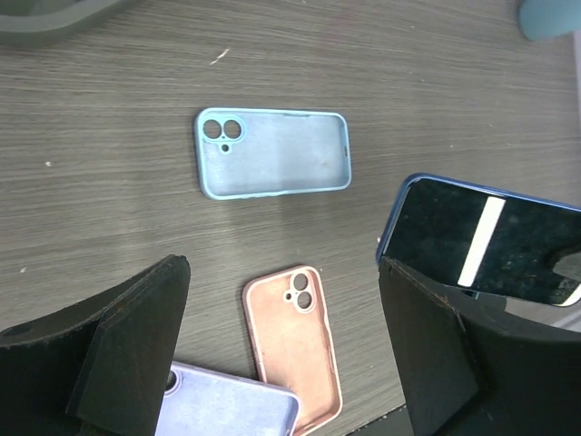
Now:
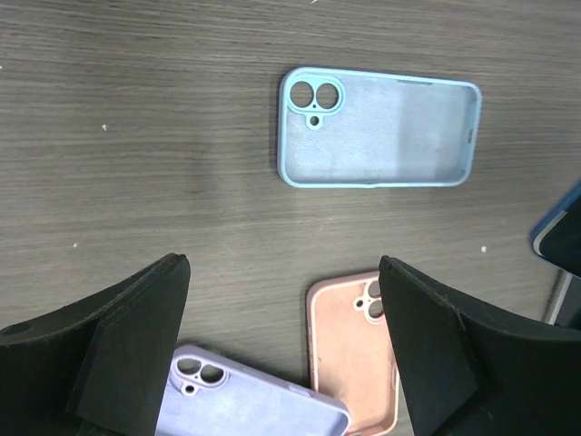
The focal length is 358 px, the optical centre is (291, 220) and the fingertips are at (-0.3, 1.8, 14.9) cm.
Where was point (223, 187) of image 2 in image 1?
[157, 207]
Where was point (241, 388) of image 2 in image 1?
[196, 390]
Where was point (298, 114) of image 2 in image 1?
[212, 144]
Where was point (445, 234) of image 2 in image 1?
[345, 231]
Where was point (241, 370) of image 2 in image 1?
[193, 368]
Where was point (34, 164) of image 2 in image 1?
out of view
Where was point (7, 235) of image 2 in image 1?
out of view
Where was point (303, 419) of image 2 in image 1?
[258, 413]
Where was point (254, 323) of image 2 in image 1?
[199, 327]
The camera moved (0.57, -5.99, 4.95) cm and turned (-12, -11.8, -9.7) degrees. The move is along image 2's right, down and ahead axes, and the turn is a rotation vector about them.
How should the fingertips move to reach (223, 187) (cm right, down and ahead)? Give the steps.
Same point in image 1: (157, 207)
Lens distortion: small
With the camera's turn undone = (157, 207) rotated by (12, 11.8, 9.7) degrees = (243, 117)
Parallax in y = 117 − 187 = -70 px
Pixels from centre = 117 − 220 = -103 px
Depth = (focal length × move down − pixels from centre × move ahead) / parallax = (358 × (-5.99) − (-103) × 4.95) / (-70) = (-2144.42 − (-509.85)) / (-70) = -1634.57 / (-70) = 23.4 cm
Right of the camera = (x − centre x) × depth / focal length = (223 − 291) × 23.4 / 358 = -4.4 cm
Down from the camera = (y − centre y) × depth / focal length = (187 − 220) × 23.4 / 358 = -2.2 cm
From the fingertips = (right, down, depth) − fingertips = (-4.4, -2.2, 23.4) − (-0.3, 1.8, 14.9) = (-4.1, -4.0, 8.5) cm
Between the fingers? no
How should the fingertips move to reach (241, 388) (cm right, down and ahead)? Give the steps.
Same point in image 1: (196, 390)
Lens distortion: small
With the camera's turn undone = (196, 390) rotated by (12, 11.8, 9.7) degrees = (257, 291)
Parallax in y = 291 − 388 = -97 px
Pixels from centre = 291 − 220 = 71 px
Depth = (focal length × move down − pixels from centre × move ahead) / parallax = (358 × (-5.99) − 71 × 4.95) / (-97) = (-2144.42 − 351.45) / (-97) = -2495.87 / (-97) = 25.7 cm
Right of the camera = (x − centre x) × depth / focal length = (241 − 291) × 25.7 / 358 = -3.6 cm
Down from the camera = (y − centre y) × depth / focal length = (388 − 220) × 25.7 / 358 = 12.1 cm
From the fingertips = (right, down, depth) − fingertips = (-3.6, 12.1, 25.7) − (-0.3, 1.8, 14.9) = (-3.3, 10.3, 10.8) cm
Between the fingers? no
